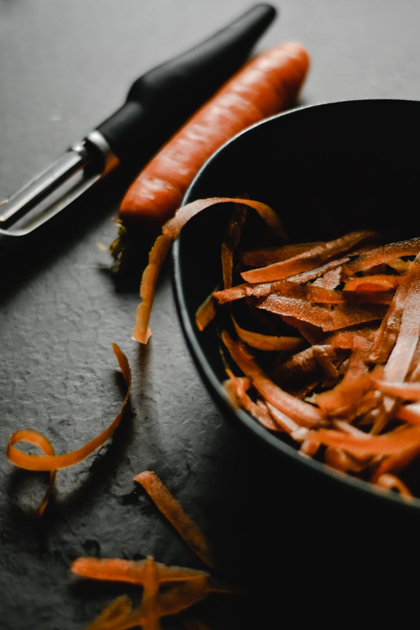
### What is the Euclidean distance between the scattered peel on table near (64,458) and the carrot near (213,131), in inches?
About 7.7 in.

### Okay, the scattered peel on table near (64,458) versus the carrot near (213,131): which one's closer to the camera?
The scattered peel on table.

